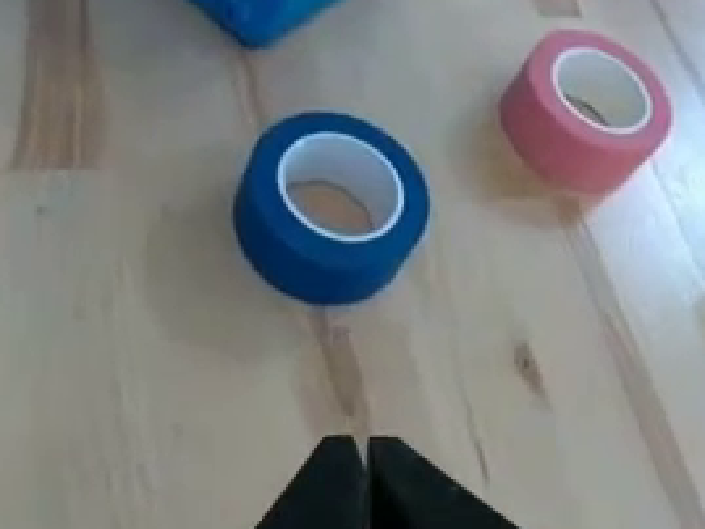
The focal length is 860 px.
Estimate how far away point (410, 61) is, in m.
0.342
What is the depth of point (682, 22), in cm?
40.1
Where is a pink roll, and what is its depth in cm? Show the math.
Location: (585, 103)
Endpoints: (532, 59), (639, 166)
Apparent span = sqrt((639 - 532)^2 + (166 - 59)^2) = 151 px
Physical span: about 5.7 cm
Depth = focal length * physical span / apparent span = 860 * 5.7 / 151 = 32.5 cm
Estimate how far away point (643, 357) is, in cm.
30.6
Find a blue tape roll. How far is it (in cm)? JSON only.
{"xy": [323, 265], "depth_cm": 26.2}
